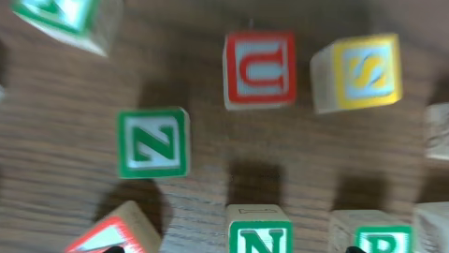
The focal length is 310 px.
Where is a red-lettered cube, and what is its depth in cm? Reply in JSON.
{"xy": [259, 52], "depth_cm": 13.2}
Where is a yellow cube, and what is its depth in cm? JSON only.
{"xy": [354, 66], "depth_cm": 13.6}
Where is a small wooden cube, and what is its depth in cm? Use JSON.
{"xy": [259, 223], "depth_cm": 13.9}
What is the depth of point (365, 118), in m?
0.169
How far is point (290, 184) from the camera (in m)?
0.169
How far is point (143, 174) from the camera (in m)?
0.133
